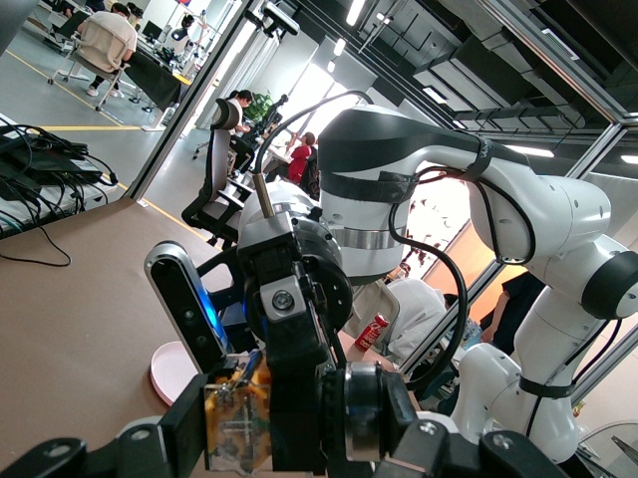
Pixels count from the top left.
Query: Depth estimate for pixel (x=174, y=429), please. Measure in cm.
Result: It's 11.8 centimeters away.
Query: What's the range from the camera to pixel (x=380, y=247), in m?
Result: It's 0.416 meters away.
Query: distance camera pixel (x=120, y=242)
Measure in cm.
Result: I'd say 105.6 centimeters.
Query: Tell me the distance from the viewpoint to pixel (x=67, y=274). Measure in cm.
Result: 82.3 centimeters from the camera.
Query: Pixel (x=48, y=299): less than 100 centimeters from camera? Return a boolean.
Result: True
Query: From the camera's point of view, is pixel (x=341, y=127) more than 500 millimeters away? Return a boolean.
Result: False
